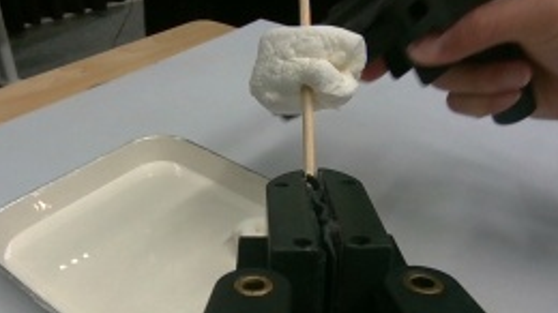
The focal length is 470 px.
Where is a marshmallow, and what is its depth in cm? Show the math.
Pixel: (312, 56)
Endpoints: (254, 70), (359, 70)
Apparent size = 359 − 254 = 105 px
Actual size ≈ 4.9 cm
Distance = focal length × actual size ÷ apparent size = 470 × 4.9 ÷ 105 = 21.9 cm
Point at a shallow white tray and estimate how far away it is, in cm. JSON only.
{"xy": [116, 243], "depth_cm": 27.4}
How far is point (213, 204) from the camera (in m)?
0.31
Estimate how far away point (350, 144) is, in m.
0.39
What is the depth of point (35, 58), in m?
1.89
